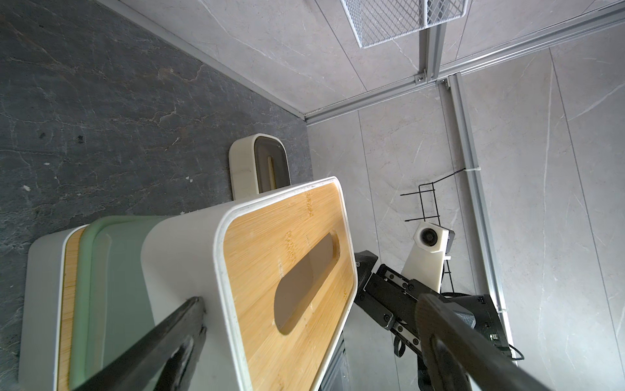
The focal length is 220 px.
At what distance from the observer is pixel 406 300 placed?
10.88 inches

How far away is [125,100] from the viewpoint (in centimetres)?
29.0

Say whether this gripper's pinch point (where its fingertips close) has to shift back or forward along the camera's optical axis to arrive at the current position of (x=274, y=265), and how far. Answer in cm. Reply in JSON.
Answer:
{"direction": "forward", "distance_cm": 3.1}

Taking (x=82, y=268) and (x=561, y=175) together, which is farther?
(x=561, y=175)

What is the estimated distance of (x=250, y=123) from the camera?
511mm

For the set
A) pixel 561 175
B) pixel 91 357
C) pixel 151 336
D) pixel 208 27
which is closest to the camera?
pixel 151 336

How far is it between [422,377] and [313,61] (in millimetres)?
597

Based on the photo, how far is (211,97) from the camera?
42.1cm

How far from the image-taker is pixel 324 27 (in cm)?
43.0

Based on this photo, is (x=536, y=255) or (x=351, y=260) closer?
(x=351, y=260)

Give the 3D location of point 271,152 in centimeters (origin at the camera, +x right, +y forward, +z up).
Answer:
(-8.2, 45.4, 6.7)

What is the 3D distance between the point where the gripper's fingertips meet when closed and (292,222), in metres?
0.063

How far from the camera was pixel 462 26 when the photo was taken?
482mm

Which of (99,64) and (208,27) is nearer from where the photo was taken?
(99,64)

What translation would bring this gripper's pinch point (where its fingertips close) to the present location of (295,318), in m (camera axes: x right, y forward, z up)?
(-0.011, 0.045, -0.028)

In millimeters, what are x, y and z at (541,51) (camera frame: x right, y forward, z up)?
(593, 561, 326)

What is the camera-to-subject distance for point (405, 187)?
0.704 meters

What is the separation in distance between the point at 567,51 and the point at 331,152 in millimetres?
654

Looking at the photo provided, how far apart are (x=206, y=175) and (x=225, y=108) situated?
0.485ft

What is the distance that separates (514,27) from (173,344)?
0.793 m

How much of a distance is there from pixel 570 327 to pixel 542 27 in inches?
27.09

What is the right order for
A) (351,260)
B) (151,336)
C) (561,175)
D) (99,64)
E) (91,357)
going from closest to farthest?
(151,336)
(91,357)
(351,260)
(99,64)
(561,175)

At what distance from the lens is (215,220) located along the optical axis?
0.098m

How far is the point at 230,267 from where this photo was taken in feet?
0.320

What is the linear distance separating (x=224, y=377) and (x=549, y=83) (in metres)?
0.854

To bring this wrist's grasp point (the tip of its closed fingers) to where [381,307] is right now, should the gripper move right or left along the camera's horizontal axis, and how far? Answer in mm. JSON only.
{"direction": "right", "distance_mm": 89}

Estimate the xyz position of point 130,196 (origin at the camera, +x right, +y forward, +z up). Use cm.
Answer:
(-23.2, 27.9, -1.1)
